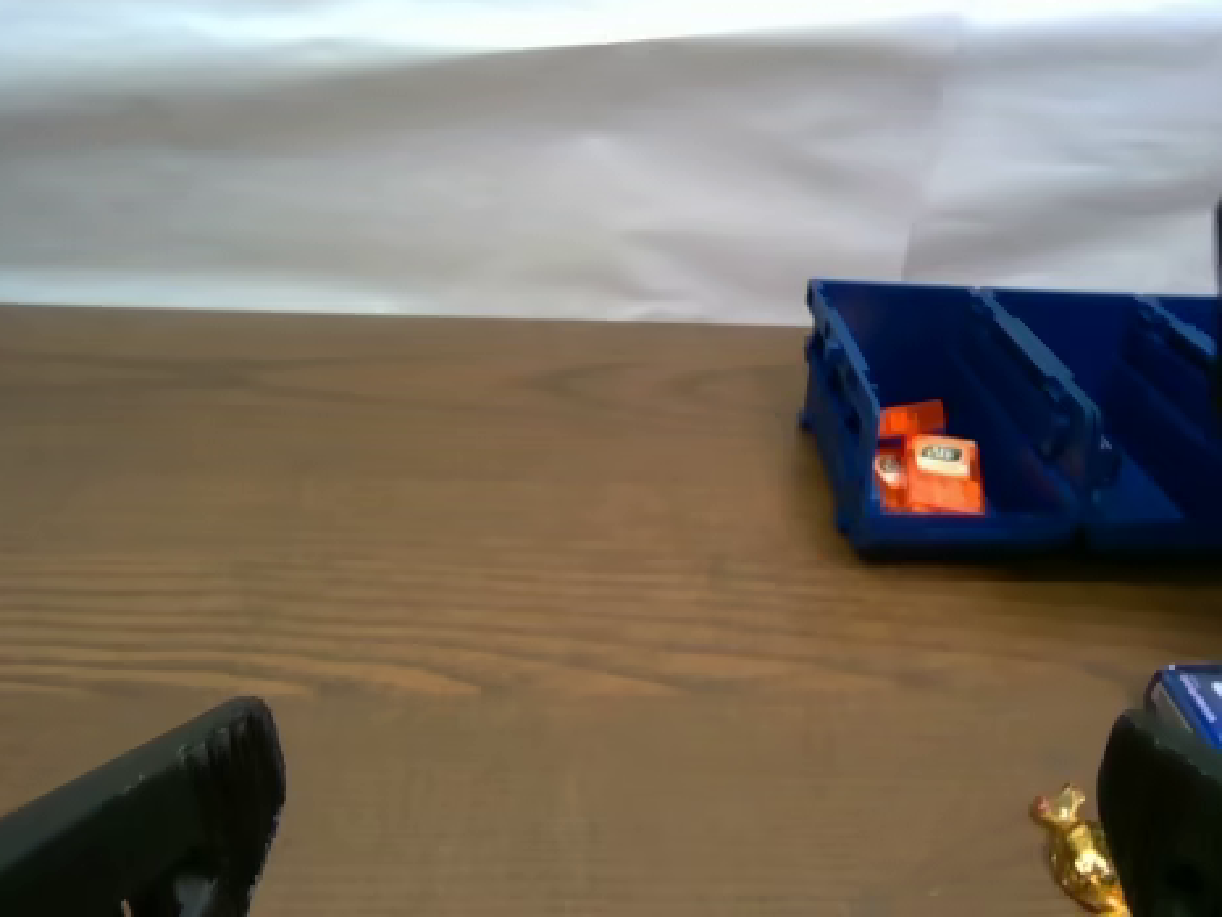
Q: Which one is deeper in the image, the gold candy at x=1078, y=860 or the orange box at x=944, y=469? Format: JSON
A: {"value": "orange box"}
